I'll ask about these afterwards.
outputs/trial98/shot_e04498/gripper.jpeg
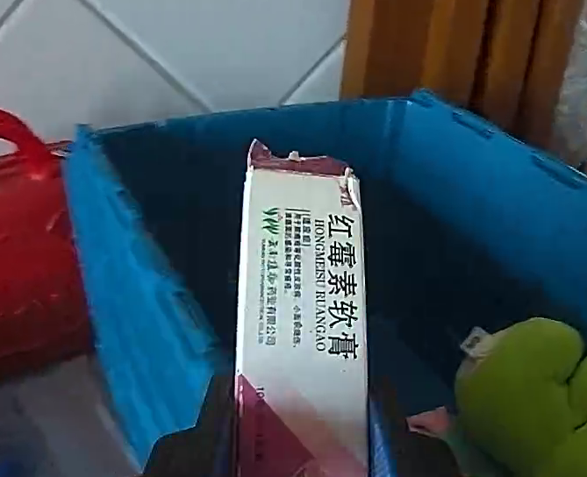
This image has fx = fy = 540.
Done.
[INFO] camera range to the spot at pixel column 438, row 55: 0.783 metres
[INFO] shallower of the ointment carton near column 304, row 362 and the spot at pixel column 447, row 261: the ointment carton near column 304, row 362
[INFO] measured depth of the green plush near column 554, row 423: 0.379 metres
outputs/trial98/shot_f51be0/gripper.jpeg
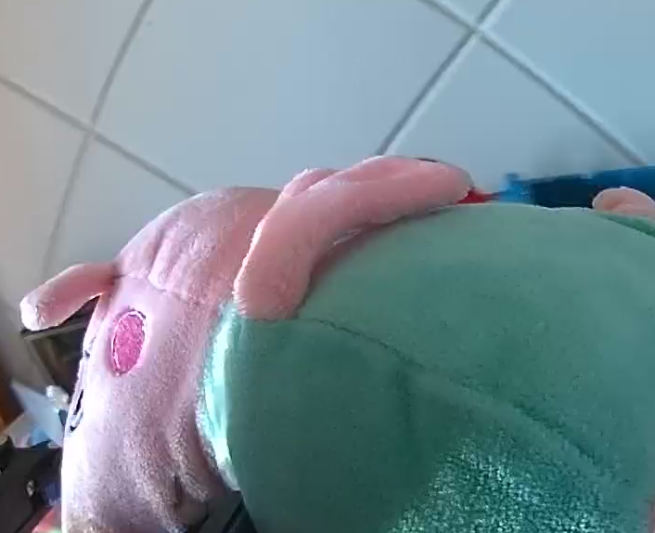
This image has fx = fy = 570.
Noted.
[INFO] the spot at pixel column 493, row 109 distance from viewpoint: 0.755 metres
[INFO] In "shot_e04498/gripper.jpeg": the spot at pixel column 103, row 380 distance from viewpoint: 0.565 metres
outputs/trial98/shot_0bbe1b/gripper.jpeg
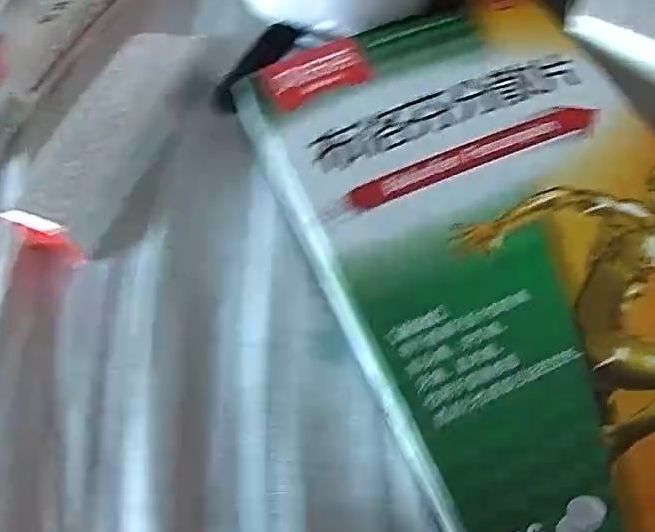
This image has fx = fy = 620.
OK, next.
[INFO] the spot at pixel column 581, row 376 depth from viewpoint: 0.110 metres
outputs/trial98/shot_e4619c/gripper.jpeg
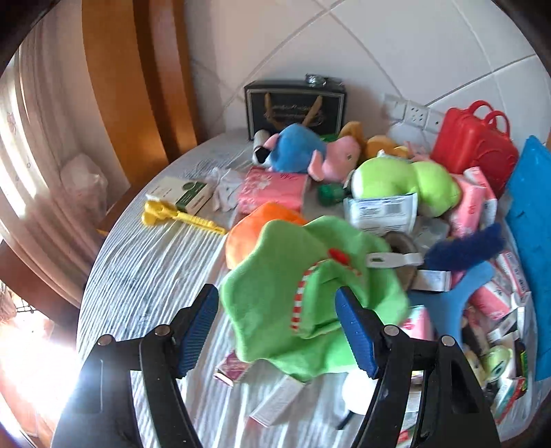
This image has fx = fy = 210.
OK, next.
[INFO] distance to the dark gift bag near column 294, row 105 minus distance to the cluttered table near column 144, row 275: 0.173 metres
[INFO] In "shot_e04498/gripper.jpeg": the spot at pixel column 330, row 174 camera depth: 0.130 metres
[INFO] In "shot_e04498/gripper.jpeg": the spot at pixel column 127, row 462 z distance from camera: 0.476 metres
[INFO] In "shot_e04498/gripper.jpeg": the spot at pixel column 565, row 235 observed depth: 0.455 metres
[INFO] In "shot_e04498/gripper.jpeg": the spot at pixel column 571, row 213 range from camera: 0.447 metres
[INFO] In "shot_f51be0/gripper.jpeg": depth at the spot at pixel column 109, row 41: 0.795 metres
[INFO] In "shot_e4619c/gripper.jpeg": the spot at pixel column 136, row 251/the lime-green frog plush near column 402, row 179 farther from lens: the spot at pixel column 136, row 251
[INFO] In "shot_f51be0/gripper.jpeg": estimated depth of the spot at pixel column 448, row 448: 0.078 metres
